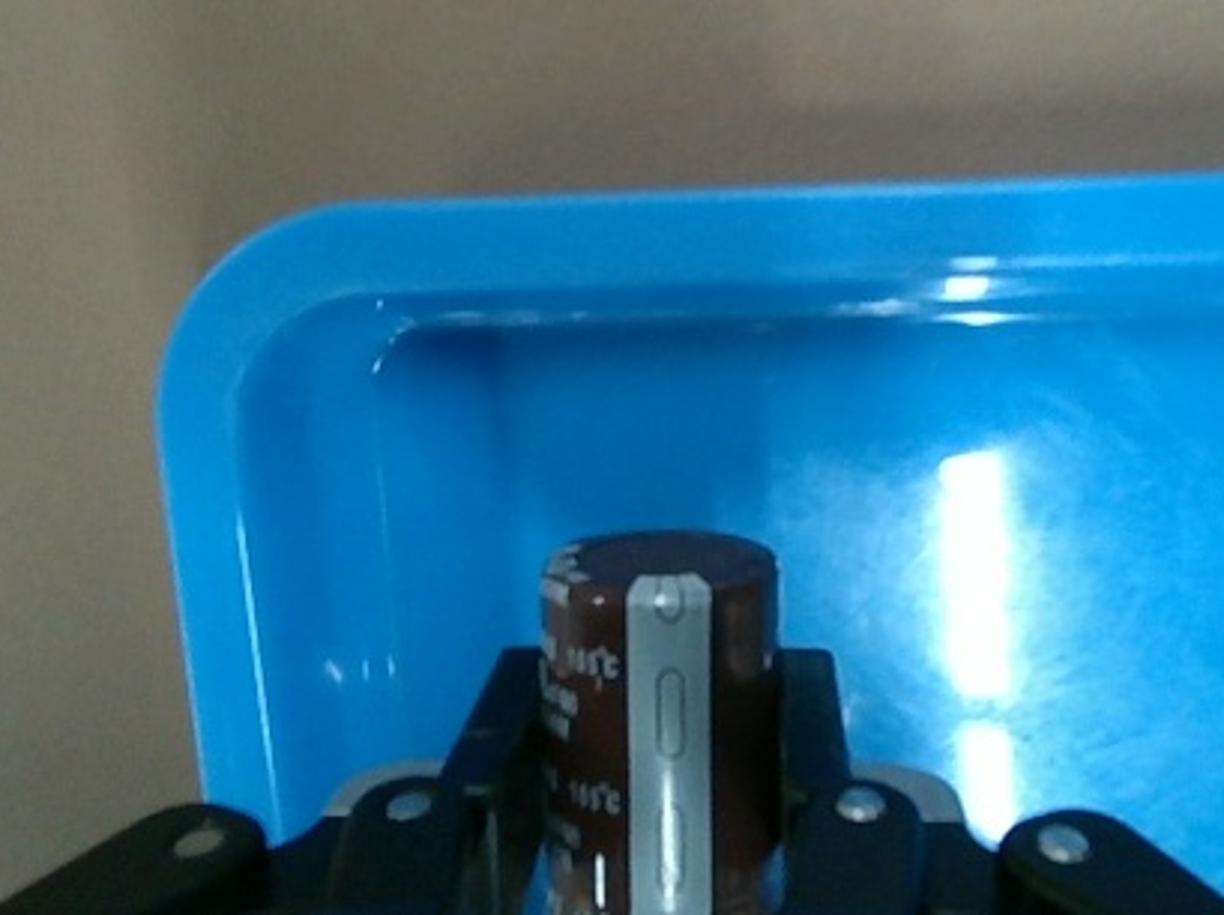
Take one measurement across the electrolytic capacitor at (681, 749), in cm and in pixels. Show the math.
True span ≈ 2.7 cm
Opposite edges: (546, 752), (777, 748)
Span in pixels = sqrt((777 - 546)^2 + (752 - 748)^2) = 231 px
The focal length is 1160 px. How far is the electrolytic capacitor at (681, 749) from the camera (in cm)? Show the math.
Distance = focal length * true span / span in pixels = 1160 * 2.7 / 231 = 13.6 cm
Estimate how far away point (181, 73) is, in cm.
20.1
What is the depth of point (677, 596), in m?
0.130
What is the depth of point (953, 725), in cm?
21.4
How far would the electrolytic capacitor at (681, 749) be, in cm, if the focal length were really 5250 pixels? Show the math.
Distance = focal length * true span / span in pixels = 5250 * 2.7 / 231 = 61.4 cm
